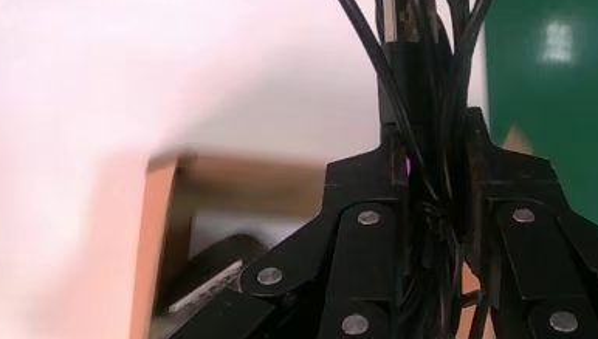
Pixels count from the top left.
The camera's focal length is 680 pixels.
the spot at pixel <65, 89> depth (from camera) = 330 millimetres
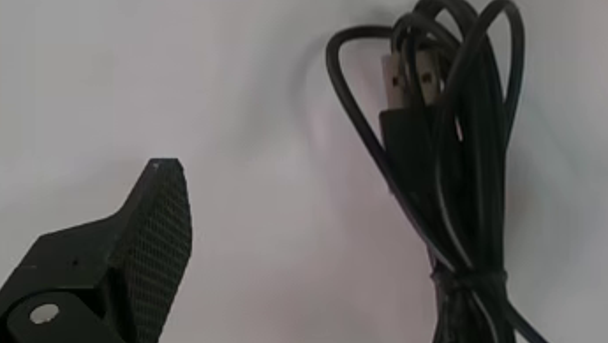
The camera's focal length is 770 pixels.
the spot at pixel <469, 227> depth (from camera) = 173 millimetres
